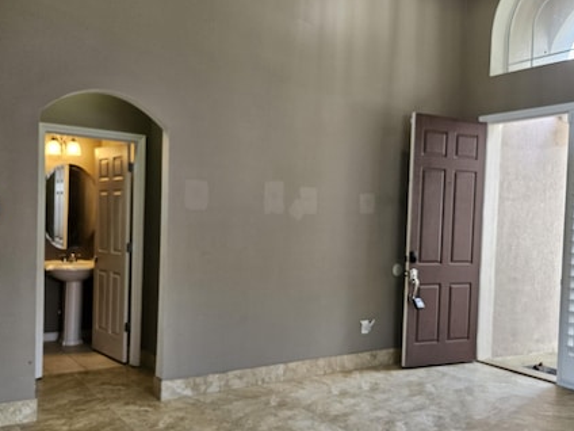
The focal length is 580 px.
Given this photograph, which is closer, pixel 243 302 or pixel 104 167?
pixel 243 302

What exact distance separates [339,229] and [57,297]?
3201 mm

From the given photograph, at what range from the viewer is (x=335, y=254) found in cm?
525

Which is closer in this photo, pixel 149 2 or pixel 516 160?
pixel 149 2

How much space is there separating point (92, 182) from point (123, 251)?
4.46ft

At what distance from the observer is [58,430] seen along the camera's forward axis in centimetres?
373

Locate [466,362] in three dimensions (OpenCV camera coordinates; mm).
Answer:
(1806, 1477, 5682)

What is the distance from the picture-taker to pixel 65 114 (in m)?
5.05

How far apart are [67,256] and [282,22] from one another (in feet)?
11.7

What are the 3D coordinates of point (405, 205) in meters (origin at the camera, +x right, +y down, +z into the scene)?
(1.17, -0.10, 5.68)

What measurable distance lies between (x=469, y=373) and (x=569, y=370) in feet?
2.88

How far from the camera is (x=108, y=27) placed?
416 cm

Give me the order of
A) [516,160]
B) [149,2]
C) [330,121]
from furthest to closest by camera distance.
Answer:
[516,160] → [330,121] → [149,2]

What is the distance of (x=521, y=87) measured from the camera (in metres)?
5.44

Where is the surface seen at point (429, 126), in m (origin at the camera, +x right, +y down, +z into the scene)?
(1.34, -0.83, 5.42)

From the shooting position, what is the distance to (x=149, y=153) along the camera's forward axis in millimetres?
5432

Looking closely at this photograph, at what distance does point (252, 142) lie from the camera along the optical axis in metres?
4.75

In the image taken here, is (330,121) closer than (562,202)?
Yes

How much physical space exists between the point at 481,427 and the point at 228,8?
11.9ft

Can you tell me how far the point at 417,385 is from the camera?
191 inches

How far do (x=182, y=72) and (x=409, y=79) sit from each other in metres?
2.37

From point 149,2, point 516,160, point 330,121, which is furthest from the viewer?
point 516,160

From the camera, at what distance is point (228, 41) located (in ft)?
15.2
